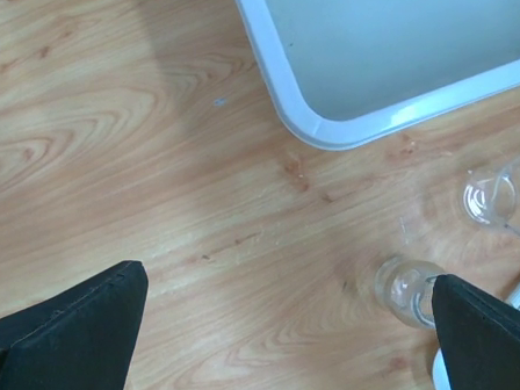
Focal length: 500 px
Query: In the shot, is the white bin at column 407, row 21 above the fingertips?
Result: yes
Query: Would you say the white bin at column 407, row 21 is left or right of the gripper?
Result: right
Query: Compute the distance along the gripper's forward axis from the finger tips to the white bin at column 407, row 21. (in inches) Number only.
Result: 11.3
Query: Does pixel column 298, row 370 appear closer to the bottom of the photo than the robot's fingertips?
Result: yes
